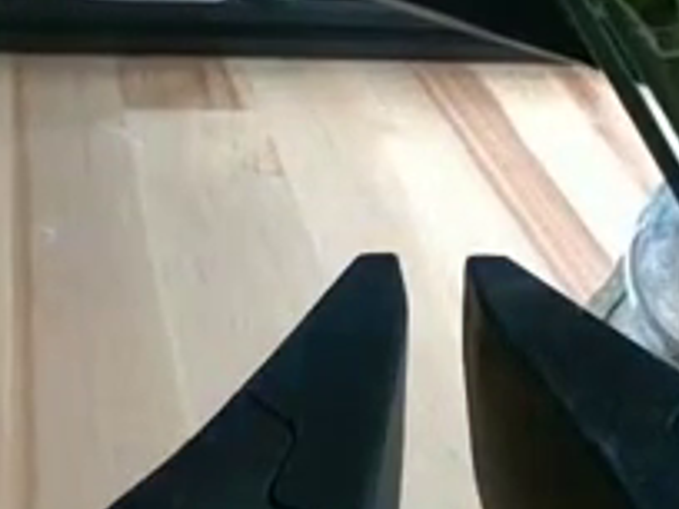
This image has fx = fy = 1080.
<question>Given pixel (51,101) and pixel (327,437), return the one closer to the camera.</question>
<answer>pixel (327,437)</answer>
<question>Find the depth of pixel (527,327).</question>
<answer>87 millimeters</answer>
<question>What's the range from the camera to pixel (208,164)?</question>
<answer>322 millimeters</answer>
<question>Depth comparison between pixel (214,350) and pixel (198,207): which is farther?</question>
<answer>pixel (198,207)</answer>
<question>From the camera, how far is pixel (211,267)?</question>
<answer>287 millimeters</answer>
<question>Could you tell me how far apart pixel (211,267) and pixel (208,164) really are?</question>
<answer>47 millimeters</answer>
